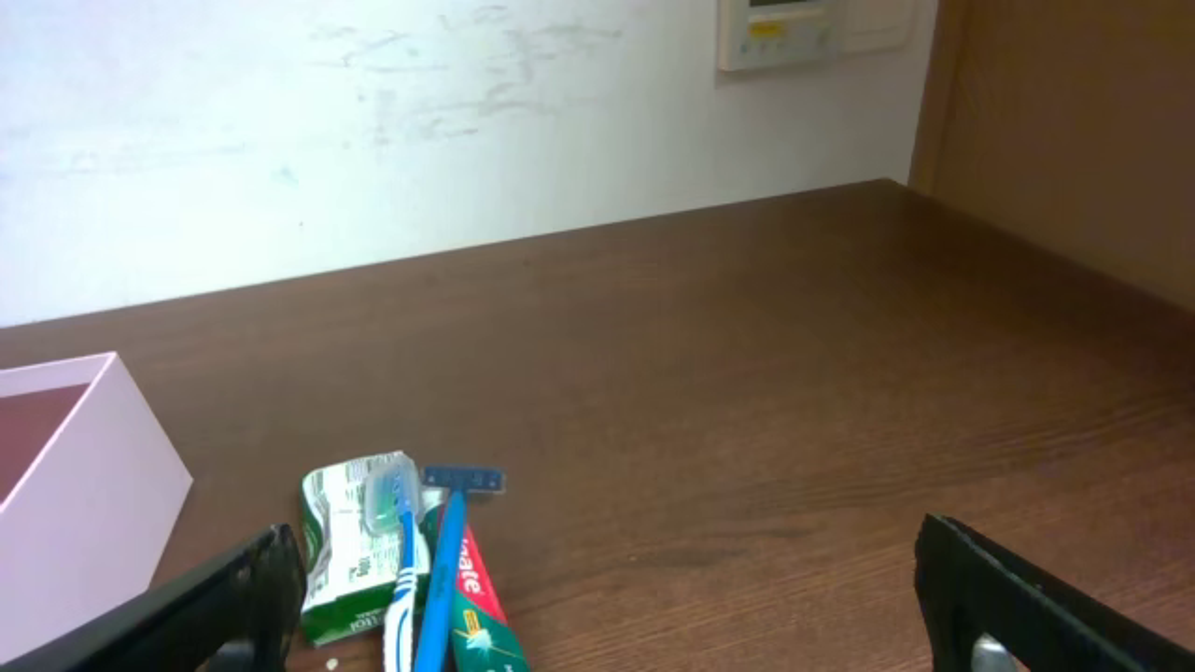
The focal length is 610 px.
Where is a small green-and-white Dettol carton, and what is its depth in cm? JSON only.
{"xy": [350, 557], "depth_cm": 26.7}
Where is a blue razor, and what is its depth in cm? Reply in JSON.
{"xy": [462, 478], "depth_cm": 30.5}
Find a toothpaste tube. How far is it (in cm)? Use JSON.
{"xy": [478, 605], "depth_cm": 25.6}
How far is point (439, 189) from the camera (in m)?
0.581
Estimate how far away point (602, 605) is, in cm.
27.3
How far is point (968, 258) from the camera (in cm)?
53.5
